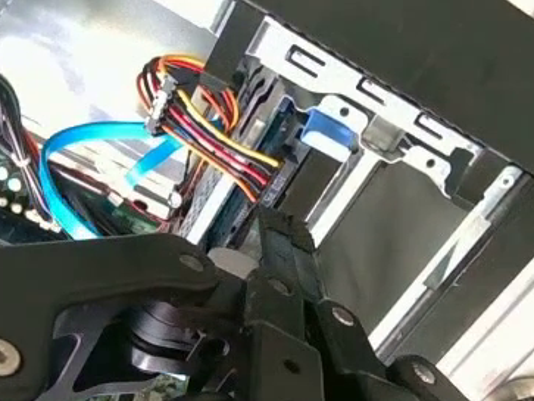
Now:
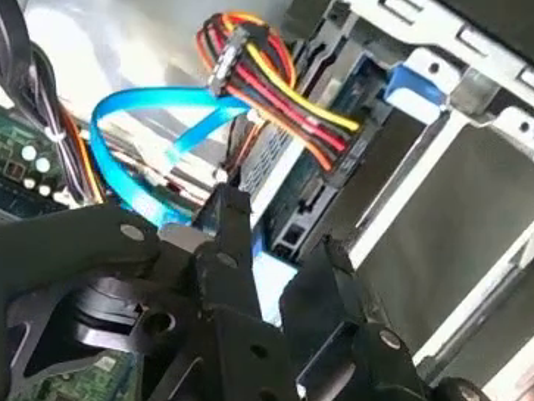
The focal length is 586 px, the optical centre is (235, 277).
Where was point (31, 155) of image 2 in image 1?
[3, 175]
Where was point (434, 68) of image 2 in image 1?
[344, 112]
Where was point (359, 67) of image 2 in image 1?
[285, 106]
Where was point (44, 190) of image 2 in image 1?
[17, 209]
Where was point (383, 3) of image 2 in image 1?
[289, 58]
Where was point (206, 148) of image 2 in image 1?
[169, 167]
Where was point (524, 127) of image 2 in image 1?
[430, 163]
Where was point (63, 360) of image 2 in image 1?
on the gripper
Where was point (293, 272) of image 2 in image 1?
hidden
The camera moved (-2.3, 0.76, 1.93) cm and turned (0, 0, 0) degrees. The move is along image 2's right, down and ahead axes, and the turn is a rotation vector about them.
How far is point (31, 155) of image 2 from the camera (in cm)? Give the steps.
In image 1: (3, 175)
Lens distortion: small
With the camera's turn undone = (3, 175) rotated by (0, 0, 0) degrees = (3, 175)
Shift in x = 3 − 31 = -28 px
Pixels from centre = 3 − 235 = -232 px
Depth = (focal length × move right − pixels from centre × move ahead) / shift = (586 × (-2.3) − (-232) × 1.93) / (-28) = (-1347.8 − (-447.76)) / (-28) = -900.04 / (-28) = 32.1 cm
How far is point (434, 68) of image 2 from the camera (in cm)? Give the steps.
In image 1: (344, 112)
Lens distortion: small
With the camera's turn undone = (344, 112) rotated by (0, 0, 0) degrees = (344, 112)
Shift in x = 344 − 434 = -90 px
Pixels from centre = 344 − 235 = 109 px
Depth = (focal length × move right − pixels from centre × move ahead) / shift = (586 × (-2.3) − 109 × 1.93) / (-90) = (-1347.8 − 210.37) / (-90) = -1558.17 / (-90) = 17.3 cm
